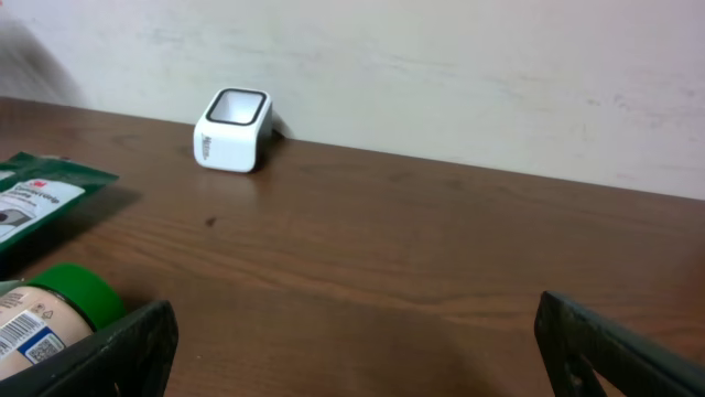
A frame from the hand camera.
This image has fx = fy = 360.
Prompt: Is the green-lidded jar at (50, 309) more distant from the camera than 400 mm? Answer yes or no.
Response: No.

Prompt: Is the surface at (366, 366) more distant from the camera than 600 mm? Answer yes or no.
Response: No.

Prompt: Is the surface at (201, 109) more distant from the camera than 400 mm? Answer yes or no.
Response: Yes.

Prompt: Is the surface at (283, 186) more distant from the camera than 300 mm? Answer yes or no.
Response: Yes.

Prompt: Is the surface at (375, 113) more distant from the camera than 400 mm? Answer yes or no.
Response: Yes.

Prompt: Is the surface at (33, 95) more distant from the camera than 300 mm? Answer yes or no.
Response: Yes.

